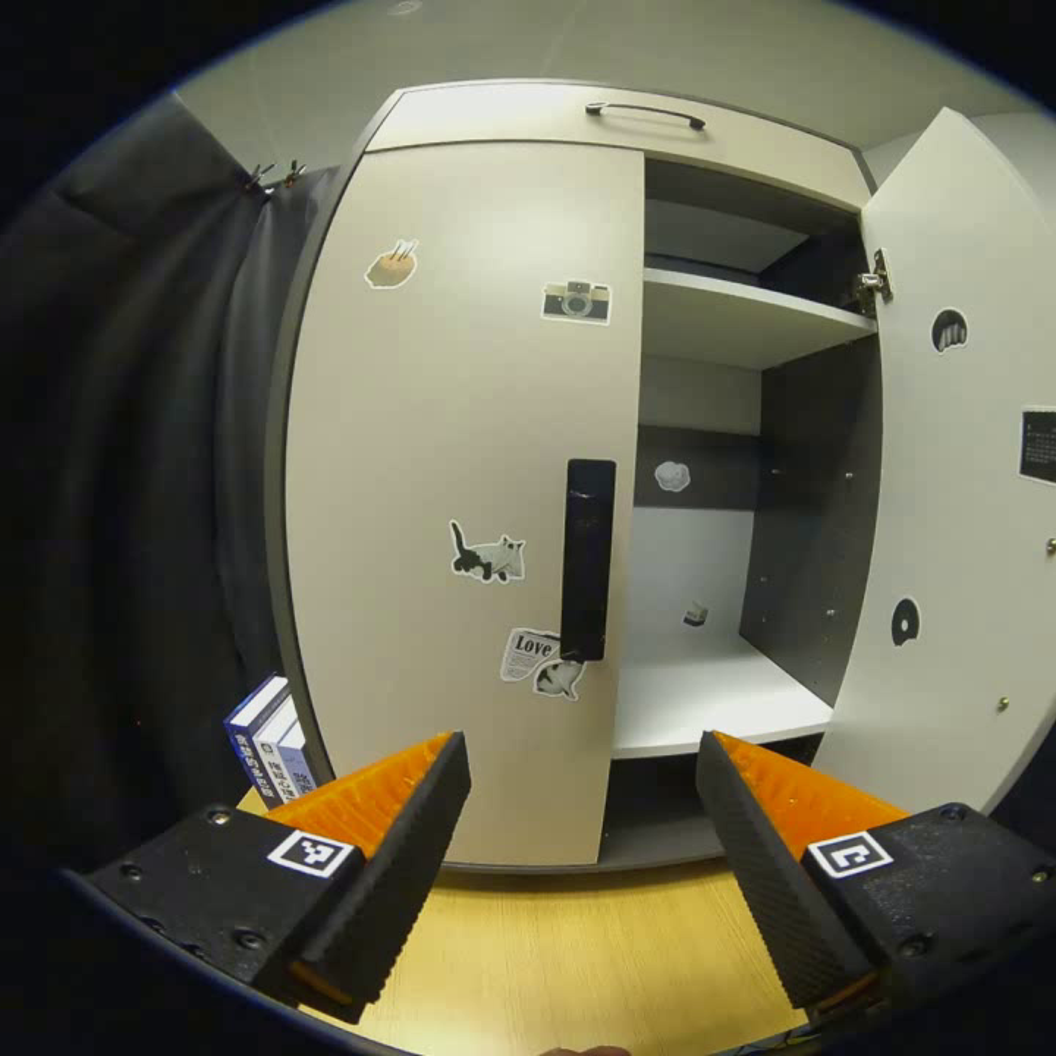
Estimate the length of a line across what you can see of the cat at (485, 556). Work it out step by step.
Actual size: about 4.8 cm
Edge pixels: (453, 547), (524, 568)
Size in pixels = sqrt((524 - 453)^2 + (568 - 547)^2) = 74 px
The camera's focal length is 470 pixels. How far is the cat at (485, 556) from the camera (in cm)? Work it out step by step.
Depth = focal length * actual size / size in pixels = 470 * 4.8 / 74 = 30.5 cm
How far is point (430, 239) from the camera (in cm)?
25.3
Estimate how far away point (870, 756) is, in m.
0.322
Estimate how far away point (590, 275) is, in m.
0.274
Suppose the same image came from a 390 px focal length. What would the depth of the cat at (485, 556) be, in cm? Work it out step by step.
Depth = focal length * actual size / size in pixels = 390 * 4.8 / 74 = 25.3 cm
